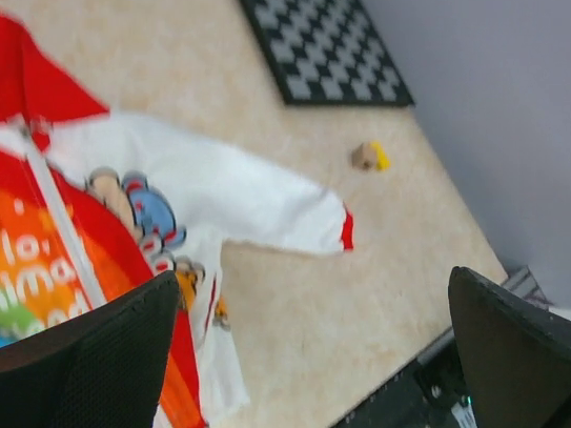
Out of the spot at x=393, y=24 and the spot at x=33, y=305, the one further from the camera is the spot at x=393, y=24.
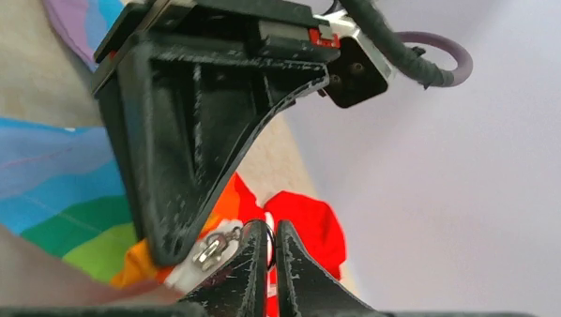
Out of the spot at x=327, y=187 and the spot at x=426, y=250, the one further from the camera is the spot at x=327, y=187.
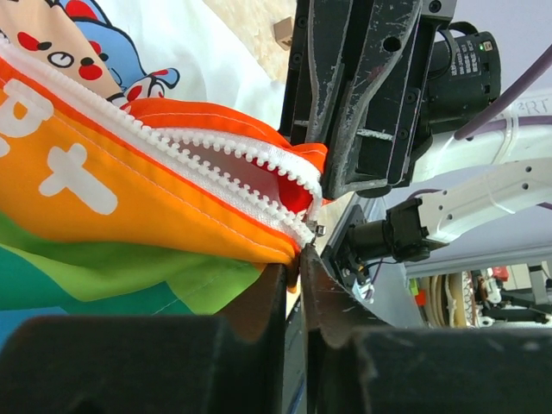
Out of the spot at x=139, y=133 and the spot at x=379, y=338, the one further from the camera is the spot at x=139, y=133.
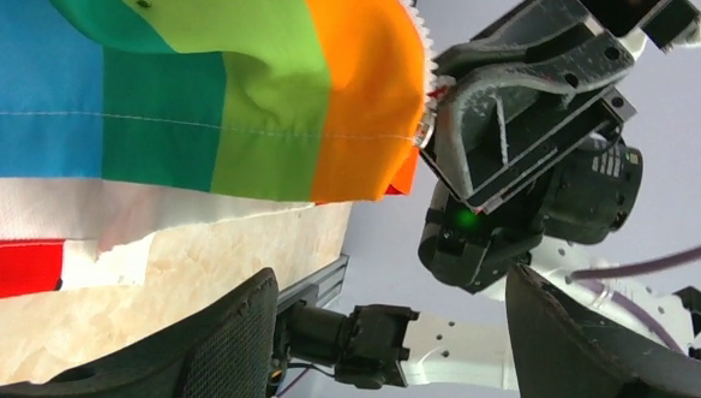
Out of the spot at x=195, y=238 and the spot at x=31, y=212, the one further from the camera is the spot at x=195, y=238.
